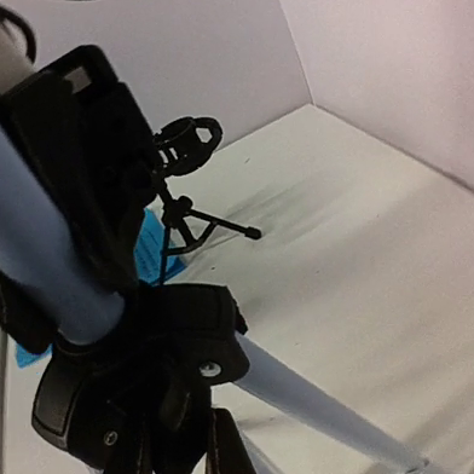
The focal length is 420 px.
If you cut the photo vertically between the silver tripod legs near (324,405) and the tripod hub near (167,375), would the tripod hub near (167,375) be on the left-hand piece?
yes
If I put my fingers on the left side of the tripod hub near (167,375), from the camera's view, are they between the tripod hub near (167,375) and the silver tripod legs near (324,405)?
no
